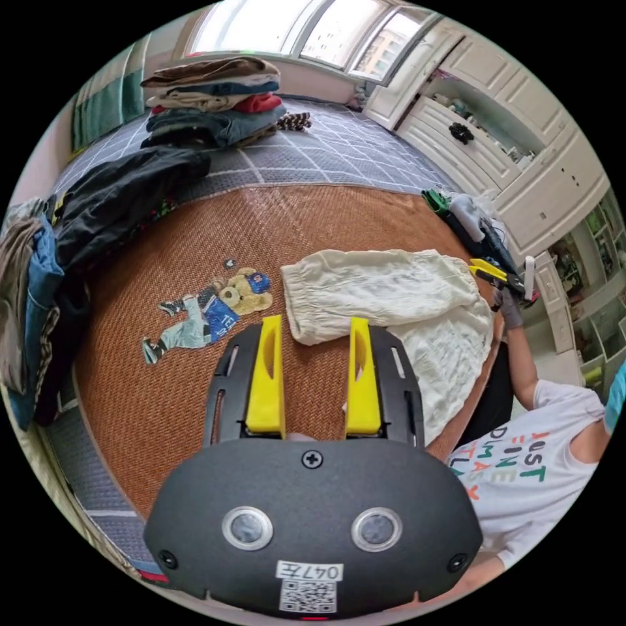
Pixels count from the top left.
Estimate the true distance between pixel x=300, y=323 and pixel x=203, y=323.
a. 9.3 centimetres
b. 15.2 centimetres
b
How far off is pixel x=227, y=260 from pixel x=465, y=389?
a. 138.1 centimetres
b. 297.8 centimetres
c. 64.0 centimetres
c
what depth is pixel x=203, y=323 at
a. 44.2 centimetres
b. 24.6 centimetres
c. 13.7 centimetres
b
